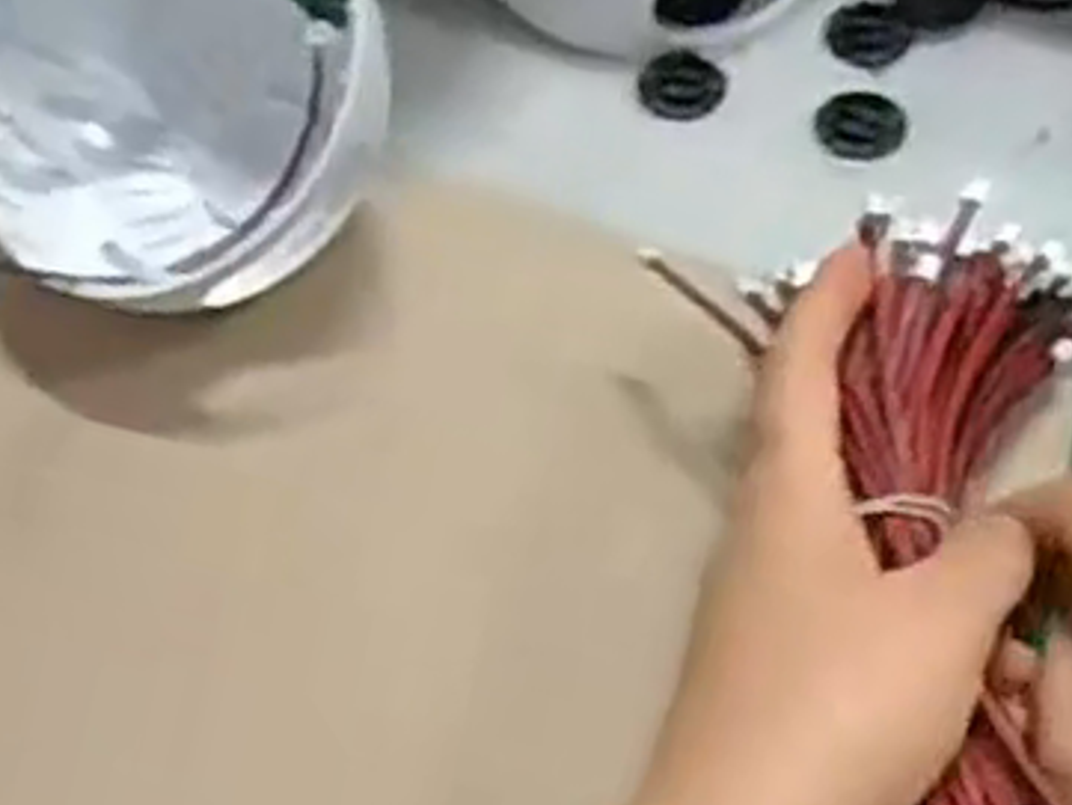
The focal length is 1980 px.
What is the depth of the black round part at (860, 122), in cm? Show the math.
Edge pixels: (813, 127), (908, 127)
Real span ≈ 2.7 cm
Span in the image = 908 - 813 = 95 px
Depth = focal length · real span / span in the image = 1980 · 2.7 / 95 = 56.3 cm
